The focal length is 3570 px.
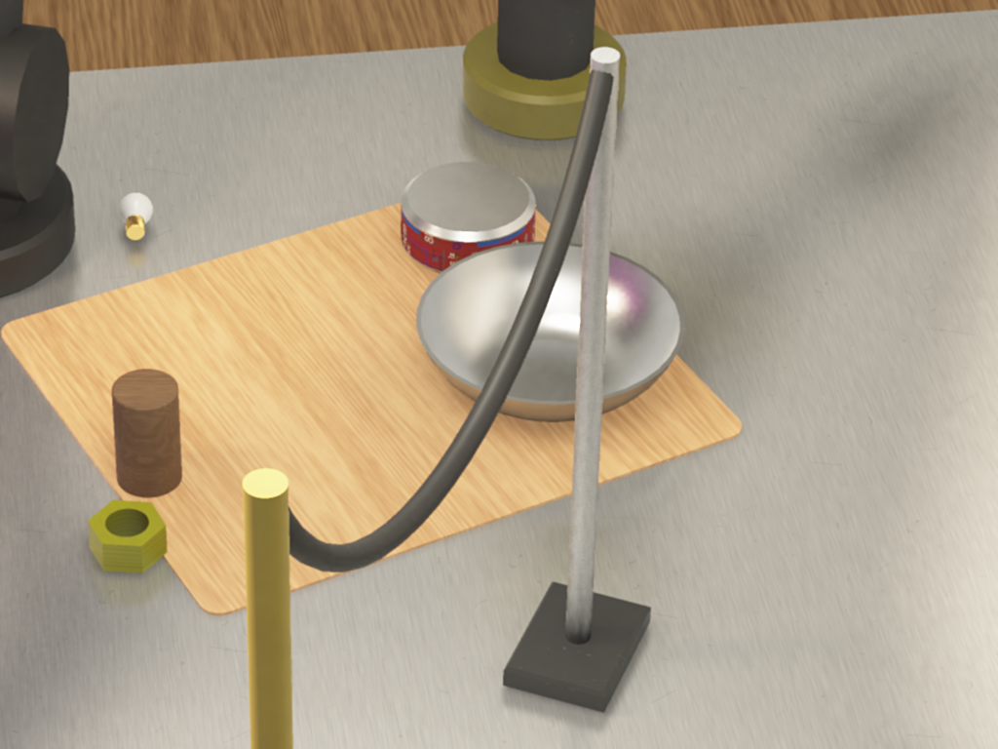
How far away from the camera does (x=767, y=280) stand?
2.25m

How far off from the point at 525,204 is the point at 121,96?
32.1 centimetres

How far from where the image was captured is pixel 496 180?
7.417 ft

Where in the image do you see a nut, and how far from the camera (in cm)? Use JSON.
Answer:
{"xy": [133, 526], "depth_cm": 203.1}

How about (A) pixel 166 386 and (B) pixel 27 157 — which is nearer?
(A) pixel 166 386

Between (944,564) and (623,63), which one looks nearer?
(944,564)

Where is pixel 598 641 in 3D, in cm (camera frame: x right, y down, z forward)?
(5.5, 14.6, 195.5)

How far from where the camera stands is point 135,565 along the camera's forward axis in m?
2.01

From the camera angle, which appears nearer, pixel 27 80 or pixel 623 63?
pixel 27 80

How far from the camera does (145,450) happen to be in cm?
204.0

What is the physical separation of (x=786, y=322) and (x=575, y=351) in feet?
0.45

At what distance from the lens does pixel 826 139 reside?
2.37 m

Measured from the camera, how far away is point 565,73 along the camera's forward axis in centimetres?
235.7

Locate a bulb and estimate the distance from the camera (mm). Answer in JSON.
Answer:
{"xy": [135, 214], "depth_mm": 2259}

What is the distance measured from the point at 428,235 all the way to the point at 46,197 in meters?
0.24

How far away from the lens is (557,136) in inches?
92.80

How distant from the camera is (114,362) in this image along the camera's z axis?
2.16m

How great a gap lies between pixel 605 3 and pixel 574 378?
2.12 m

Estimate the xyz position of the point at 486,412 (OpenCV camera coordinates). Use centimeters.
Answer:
(-0.6, 1.7, 166.0)
